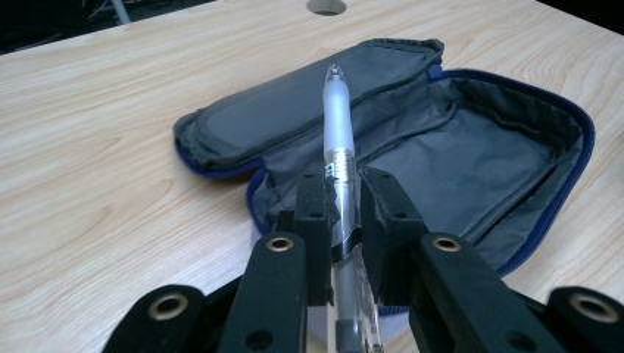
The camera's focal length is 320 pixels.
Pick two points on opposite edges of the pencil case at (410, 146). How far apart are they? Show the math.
Real size: about 25.6 cm
Edge pixels: (198, 110), (579, 176)
Size in pixels = sqrt((579 - 198)^2 + (176 - 110)^2) = 387 px
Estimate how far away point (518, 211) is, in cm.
18.6
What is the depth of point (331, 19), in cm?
37.5
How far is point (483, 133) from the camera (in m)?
0.250
